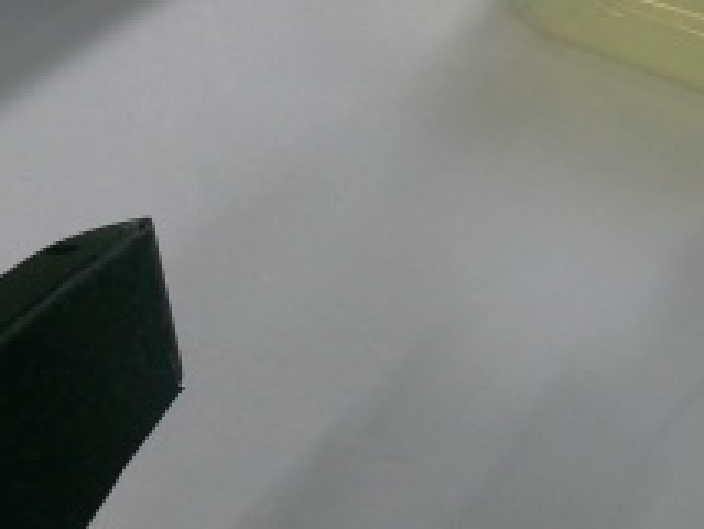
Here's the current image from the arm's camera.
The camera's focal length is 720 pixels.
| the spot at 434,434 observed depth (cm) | 13.0 |
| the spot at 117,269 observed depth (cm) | 8.3 |
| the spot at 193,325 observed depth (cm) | 15.0 |
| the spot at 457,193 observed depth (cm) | 15.4 |
